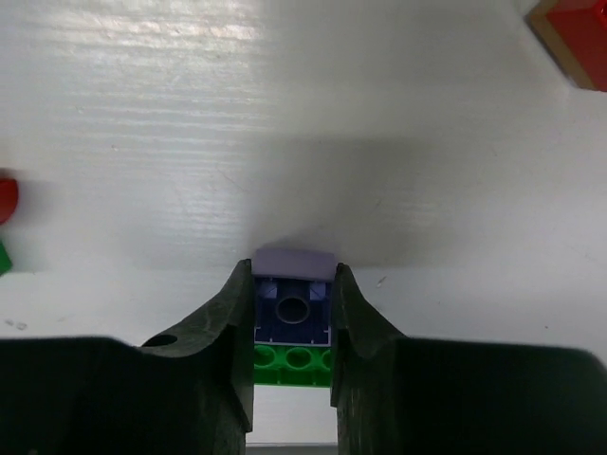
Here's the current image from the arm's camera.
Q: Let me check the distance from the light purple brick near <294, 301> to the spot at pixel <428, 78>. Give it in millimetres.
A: approx. 94 millimeters
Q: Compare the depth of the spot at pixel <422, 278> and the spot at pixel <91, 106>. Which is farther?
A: the spot at pixel <422, 278>
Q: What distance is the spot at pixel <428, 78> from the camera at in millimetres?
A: approx. 125 millimeters
